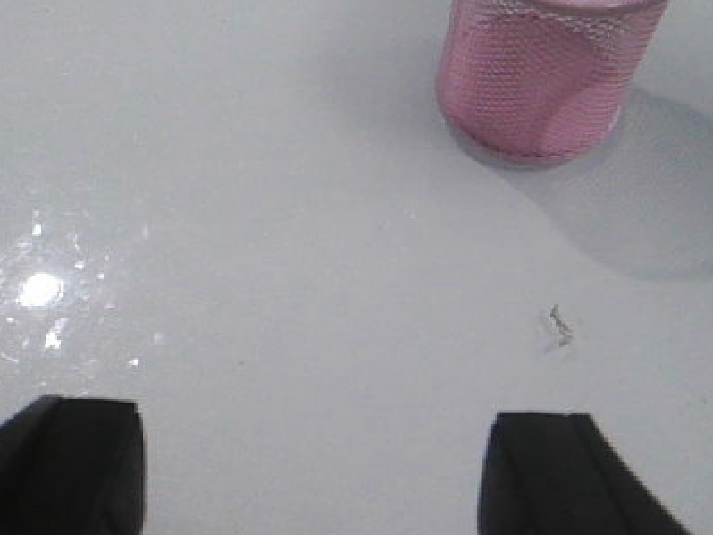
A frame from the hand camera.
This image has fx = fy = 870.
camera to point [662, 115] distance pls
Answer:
15.6 in
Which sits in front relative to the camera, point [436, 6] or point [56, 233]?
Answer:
point [56, 233]
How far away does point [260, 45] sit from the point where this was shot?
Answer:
16.1 in
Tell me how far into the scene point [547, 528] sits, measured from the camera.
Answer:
3.5 in
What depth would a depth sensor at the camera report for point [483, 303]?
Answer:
13.9 in
